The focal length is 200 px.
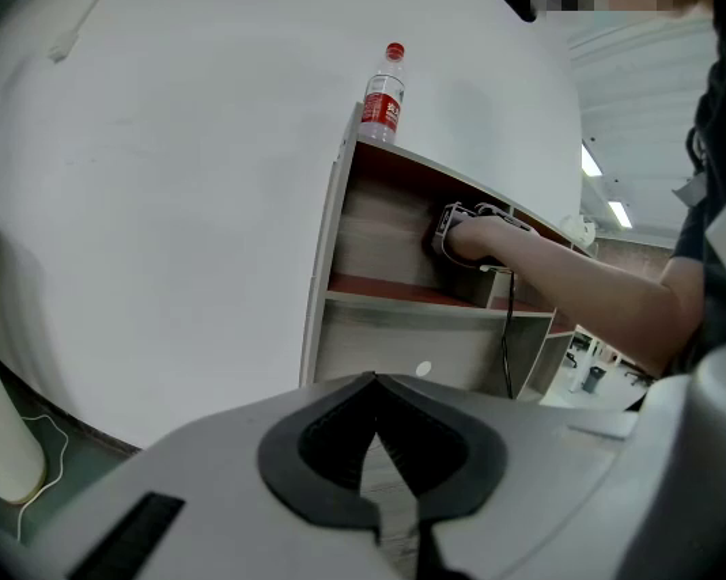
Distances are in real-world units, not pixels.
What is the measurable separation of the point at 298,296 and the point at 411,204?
11.83 inches

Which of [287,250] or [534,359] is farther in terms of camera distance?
[534,359]

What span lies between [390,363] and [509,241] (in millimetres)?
393

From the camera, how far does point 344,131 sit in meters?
0.31

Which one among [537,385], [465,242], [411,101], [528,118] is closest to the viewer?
[465,242]

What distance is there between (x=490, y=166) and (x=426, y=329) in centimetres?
44.9

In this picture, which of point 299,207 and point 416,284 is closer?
point 299,207

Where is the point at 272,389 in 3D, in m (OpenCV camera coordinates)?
(-0.217, 0.241, 0.452)

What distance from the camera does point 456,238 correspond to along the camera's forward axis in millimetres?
276

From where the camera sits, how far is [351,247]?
397mm

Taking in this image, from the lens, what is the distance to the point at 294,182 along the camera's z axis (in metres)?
0.34

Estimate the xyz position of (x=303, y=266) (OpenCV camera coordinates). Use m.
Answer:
(-0.115, -0.044, 0.388)

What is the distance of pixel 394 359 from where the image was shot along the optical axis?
1.645ft

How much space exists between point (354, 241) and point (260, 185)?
20.7 cm

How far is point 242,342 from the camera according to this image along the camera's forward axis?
40.2 centimetres

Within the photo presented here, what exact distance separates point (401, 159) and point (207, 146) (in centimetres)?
35.9

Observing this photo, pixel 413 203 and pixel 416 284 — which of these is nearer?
pixel 413 203

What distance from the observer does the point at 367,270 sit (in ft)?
1.37

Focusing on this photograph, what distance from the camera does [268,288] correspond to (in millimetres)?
384

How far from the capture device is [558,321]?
0.61 meters

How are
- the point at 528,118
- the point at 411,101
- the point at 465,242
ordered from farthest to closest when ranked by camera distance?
the point at 528,118
the point at 411,101
the point at 465,242

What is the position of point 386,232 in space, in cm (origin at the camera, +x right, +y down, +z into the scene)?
(4.8, -11.7, 40.5)

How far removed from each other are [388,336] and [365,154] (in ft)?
1.24
